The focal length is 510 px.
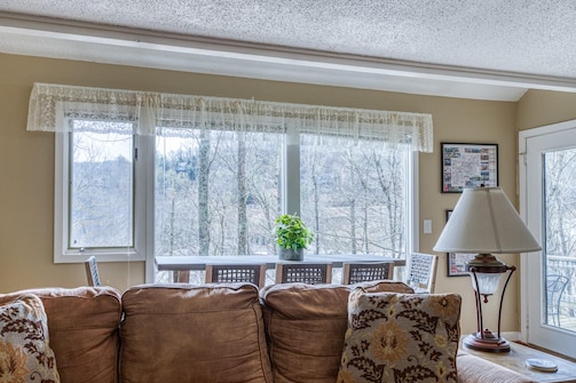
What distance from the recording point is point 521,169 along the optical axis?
505cm

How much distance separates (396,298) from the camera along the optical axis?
2142mm

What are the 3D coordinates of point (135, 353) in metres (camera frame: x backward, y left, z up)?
(-2.00, 0.61, -0.65)

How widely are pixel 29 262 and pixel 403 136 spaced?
10.8 feet

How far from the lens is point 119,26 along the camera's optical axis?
275cm

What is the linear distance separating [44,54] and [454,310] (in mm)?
3371

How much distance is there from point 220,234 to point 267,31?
190 cm

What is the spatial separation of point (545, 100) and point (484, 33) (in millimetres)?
2356

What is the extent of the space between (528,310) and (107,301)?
423cm

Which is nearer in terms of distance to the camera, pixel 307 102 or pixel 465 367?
pixel 465 367

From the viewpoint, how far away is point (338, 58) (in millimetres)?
3232

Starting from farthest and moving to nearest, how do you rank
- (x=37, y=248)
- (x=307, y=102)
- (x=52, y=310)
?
(x=307, y=102) > (x=37, y=248) > (x=52, y=310)

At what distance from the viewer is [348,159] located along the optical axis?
4.63 meters

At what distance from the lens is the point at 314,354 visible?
2.18 m

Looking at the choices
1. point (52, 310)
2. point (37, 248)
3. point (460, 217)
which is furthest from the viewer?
point (37, 248)

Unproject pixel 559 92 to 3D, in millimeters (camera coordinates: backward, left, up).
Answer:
(-4639, -2412, 884)

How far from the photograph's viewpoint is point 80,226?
3.85 m

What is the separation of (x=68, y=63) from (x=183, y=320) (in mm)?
2649

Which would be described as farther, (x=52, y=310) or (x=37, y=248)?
(x=37, y=248)

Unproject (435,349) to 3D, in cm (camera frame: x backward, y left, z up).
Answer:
(-203, -59, -63)

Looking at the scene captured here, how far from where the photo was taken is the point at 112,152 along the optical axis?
3.94 m

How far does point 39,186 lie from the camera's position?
148 inches

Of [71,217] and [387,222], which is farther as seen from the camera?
[387,222]
